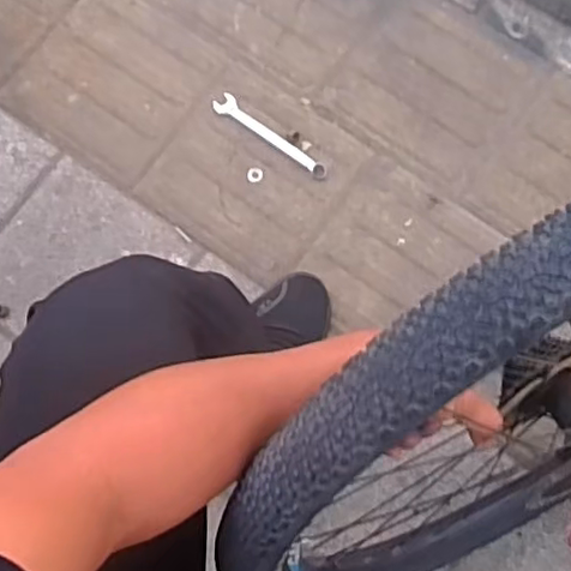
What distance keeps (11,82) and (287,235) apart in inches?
17.89

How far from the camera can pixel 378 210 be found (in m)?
1.02

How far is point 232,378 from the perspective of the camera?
1.546 ft

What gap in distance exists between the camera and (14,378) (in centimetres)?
51.3

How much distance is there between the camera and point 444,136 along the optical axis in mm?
1043

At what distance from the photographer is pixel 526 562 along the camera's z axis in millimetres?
918

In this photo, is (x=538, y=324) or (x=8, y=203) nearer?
(x=538, y=324)

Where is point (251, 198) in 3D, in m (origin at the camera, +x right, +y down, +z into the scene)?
(-0.046, -0.120, 1.033)

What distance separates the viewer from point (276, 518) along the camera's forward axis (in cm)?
45.5

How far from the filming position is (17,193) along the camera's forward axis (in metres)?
1.05

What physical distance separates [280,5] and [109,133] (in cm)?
31.1

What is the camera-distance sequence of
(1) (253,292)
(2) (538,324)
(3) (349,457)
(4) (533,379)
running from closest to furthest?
(2) (538,324)
(3) (349,457)
(4) (533,379)
(1) (253,292)

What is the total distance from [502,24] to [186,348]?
30.98 inches

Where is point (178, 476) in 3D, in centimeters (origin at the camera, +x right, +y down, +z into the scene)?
(-6.3, 11.4, 44.6)

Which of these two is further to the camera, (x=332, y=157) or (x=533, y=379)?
(x=332, y=157)

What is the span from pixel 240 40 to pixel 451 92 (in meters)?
0.31

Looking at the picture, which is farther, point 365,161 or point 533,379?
point 365,161

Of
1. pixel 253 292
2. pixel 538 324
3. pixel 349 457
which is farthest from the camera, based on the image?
pixel 253 292

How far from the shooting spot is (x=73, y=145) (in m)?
1.07

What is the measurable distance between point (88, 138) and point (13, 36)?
0.638ft

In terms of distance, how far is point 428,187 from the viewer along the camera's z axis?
102.9 cm

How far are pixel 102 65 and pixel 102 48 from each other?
0.03 meters

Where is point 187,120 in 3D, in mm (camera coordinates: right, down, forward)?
(-136, -232, 1056)
